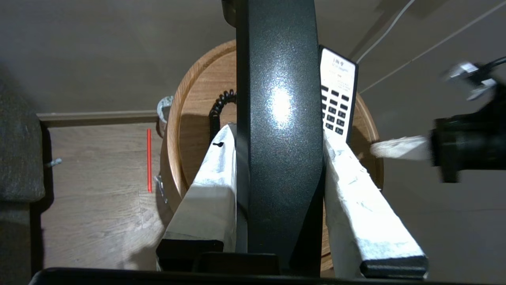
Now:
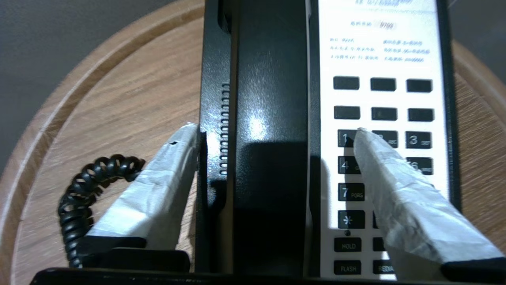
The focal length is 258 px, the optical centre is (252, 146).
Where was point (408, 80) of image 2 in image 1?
[342, 95]
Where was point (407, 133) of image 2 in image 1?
[339, 111]
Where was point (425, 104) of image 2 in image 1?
[346, 104]
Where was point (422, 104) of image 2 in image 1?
[345, 104]
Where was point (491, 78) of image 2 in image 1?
[368, 112]
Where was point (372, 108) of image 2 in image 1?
[330, 99]
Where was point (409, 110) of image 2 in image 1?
[341, 104]
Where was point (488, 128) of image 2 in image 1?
[364, 128]
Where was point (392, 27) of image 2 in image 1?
[340, 77]
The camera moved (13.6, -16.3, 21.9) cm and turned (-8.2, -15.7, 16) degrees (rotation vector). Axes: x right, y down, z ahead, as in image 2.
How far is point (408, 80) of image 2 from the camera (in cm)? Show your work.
Same point in image 1: (342, 95)
Lens distortion: small
With the camera's turn undone = (342, 95) rotated by (8.2, 15.7, -16) degrees = (410, 6)
Disparity in y = 6 - 80 = -74 px
Pixels from centre = 6 - 146 = -140 px
Depth = (focal length · move down - pixels from centre · move ahead) / disparity = (258 · (-16.3) - (-140) · 21.9) / (-74) = (-4205.4 - (-3066)) / (-74) = -1139.4 / (-74) = 15.4 cm
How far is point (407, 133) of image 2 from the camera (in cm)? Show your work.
Same point in image 1: (339, 111)
Lens distortion: small
With the camera's turn undone = (339, 111) rotated by (8.2, 15.7, -16) degrees = (411, 26)
Disparity in y = 26 - 133 = -107 px
Pixels from centre = 26 - 146 = -120 px
Depth = (focal length · move down - pixels from centre · move ahead) / disparity = (258 · (-16.3) - (-120) · 21.9) / (-107) = (-4205.4 - (-2628)) / (-107) = -1577.4 / (-107) = 14.7 cm
